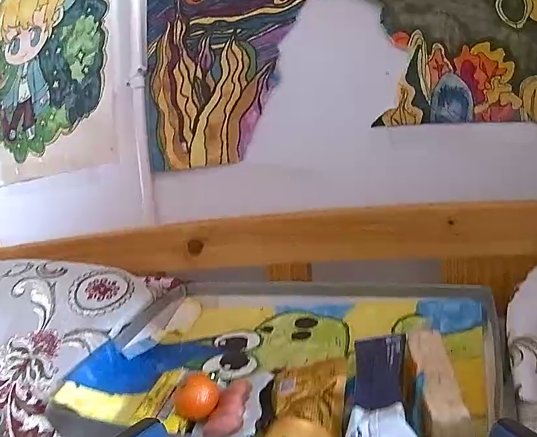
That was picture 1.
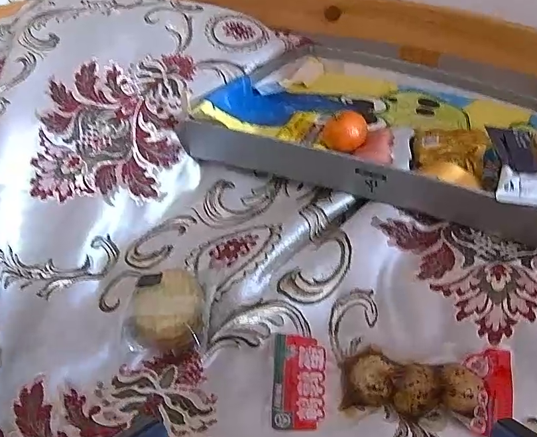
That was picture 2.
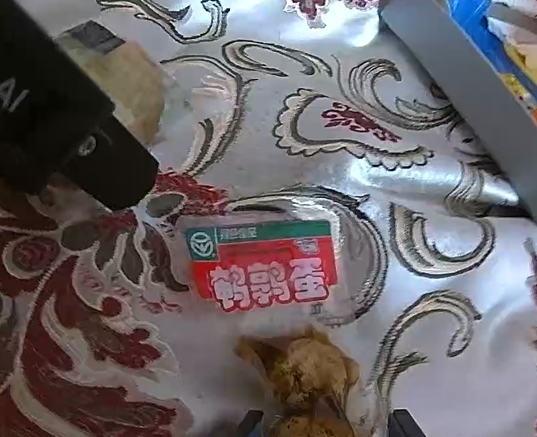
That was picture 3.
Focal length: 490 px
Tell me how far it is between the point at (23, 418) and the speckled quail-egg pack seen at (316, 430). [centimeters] 7.9 cm
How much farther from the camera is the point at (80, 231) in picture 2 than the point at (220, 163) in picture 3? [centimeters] 16.3 cm
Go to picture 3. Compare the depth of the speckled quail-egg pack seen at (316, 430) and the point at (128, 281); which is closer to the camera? the speckled quail-egg pack seen at (316, 430)
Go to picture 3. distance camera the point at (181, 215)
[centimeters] 18.2 cm
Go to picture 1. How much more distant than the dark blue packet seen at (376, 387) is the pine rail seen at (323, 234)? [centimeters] 21.2 cm
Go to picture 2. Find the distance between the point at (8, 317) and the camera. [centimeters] 29.7 cm
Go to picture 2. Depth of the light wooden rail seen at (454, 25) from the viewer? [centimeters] 50.2 cm
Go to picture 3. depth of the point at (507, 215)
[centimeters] 24.5 cm
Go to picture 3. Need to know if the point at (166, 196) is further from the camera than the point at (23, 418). yes
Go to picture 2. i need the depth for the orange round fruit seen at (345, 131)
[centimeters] 38.8 cm
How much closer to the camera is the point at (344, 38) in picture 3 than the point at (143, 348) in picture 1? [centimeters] 17.4 cm
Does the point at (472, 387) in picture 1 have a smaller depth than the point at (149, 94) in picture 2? yes
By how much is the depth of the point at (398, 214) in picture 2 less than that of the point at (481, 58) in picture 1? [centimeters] 16.1 cm
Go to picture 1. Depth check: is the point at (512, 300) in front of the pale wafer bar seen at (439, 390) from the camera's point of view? no
